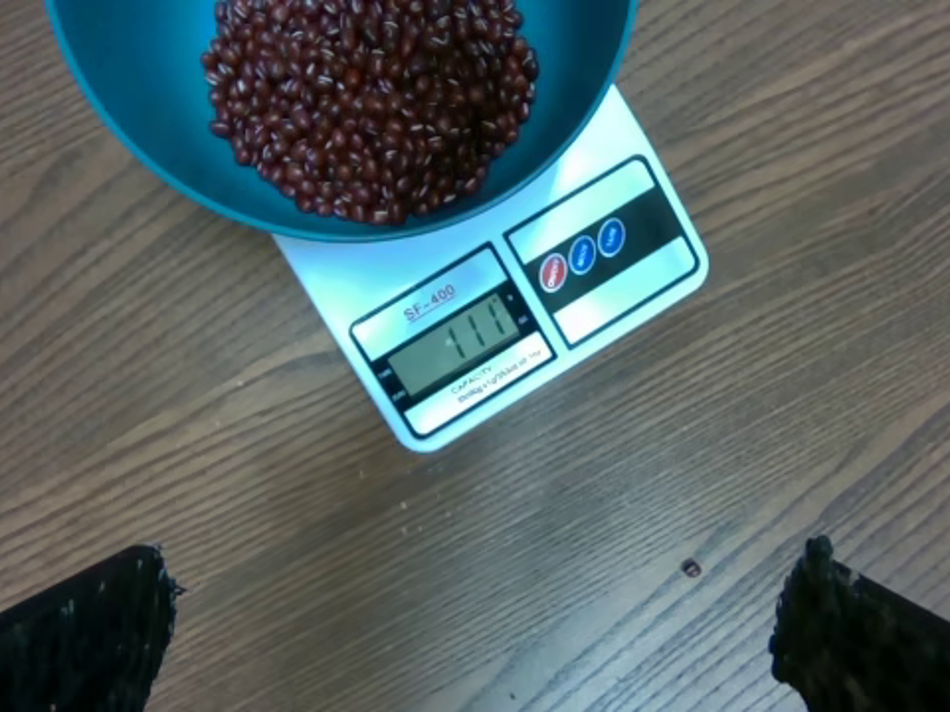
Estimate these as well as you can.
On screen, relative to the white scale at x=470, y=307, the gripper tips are lower.
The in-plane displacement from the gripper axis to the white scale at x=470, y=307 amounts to 0.7 cm left and 2.5 cm down.
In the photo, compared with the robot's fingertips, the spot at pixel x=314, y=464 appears higher.
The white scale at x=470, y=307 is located 17.6 cm from the end effector's fingertips.
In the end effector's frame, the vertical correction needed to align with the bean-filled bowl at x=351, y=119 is 4.9 cm up.
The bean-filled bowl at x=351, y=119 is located 17.9 cm from the end effector's fingertips.
